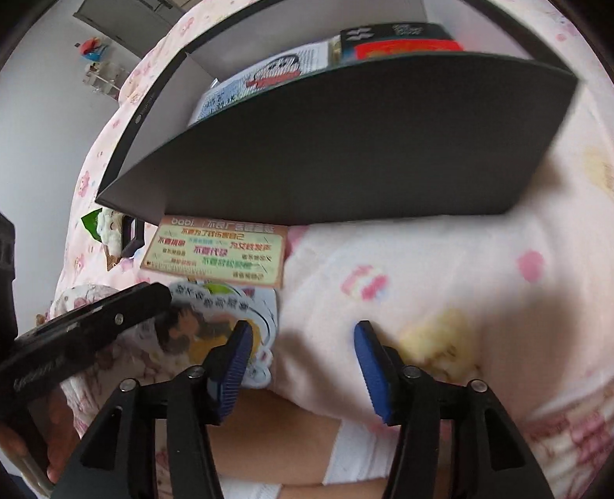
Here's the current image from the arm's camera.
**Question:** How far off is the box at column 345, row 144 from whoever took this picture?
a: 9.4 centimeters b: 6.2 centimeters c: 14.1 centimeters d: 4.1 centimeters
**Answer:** a: 9.4 centimeters

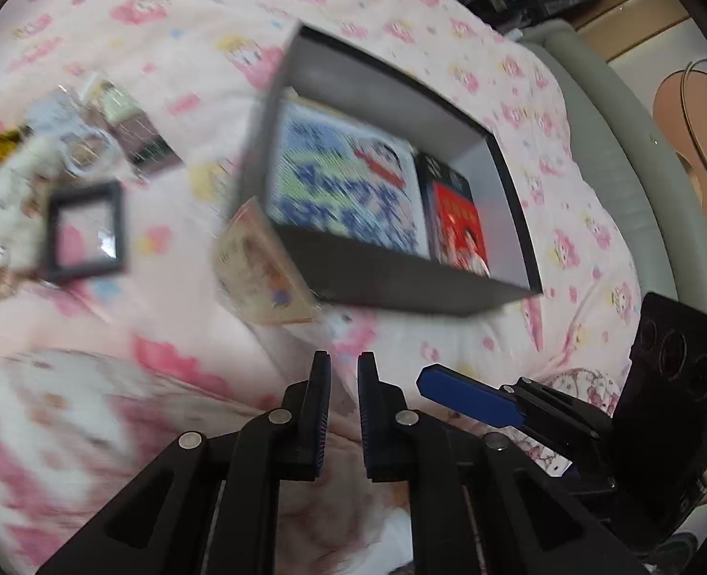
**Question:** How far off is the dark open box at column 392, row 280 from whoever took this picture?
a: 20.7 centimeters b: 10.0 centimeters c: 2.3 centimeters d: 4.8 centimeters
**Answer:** a: 20.7 centimeters

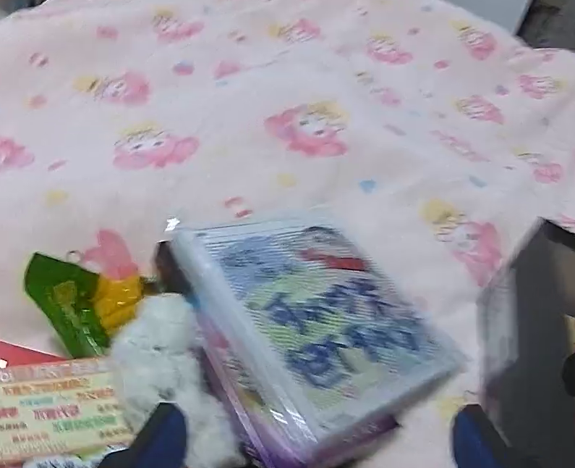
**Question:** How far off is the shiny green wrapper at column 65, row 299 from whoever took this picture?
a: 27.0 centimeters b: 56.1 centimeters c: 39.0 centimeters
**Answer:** a: 27.0 centimeters

